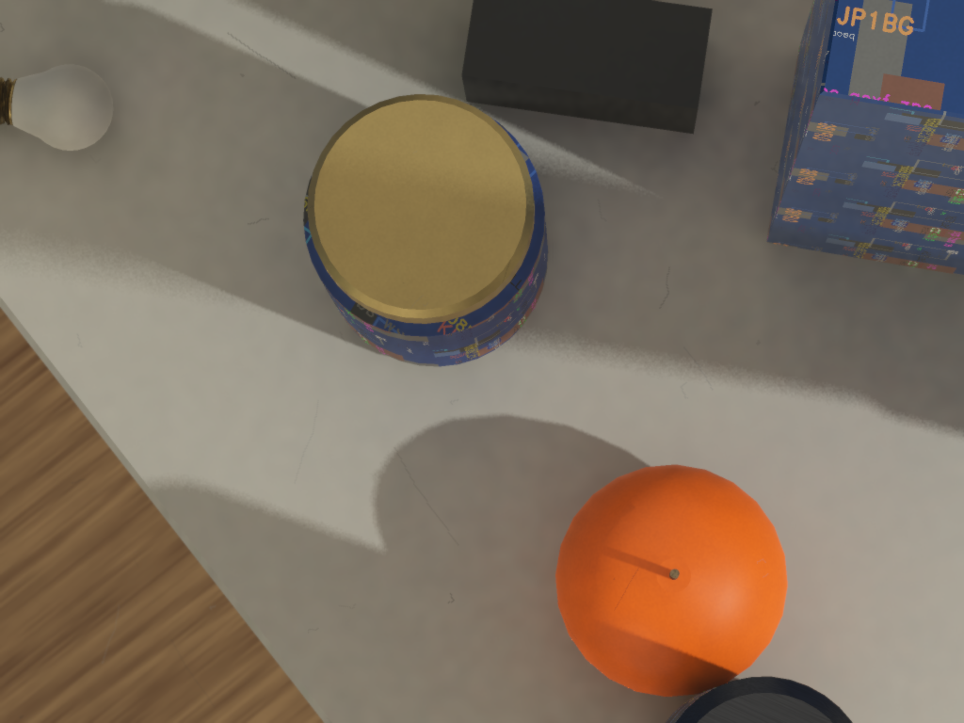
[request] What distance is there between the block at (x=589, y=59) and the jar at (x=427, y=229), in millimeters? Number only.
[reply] 92
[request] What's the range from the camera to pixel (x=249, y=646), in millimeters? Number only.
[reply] 1742
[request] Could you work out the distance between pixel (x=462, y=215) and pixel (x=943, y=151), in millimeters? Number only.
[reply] 143
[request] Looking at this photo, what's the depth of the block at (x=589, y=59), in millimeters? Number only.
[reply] 918
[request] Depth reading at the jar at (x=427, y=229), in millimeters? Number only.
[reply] 855
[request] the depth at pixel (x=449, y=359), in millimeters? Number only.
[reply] 927
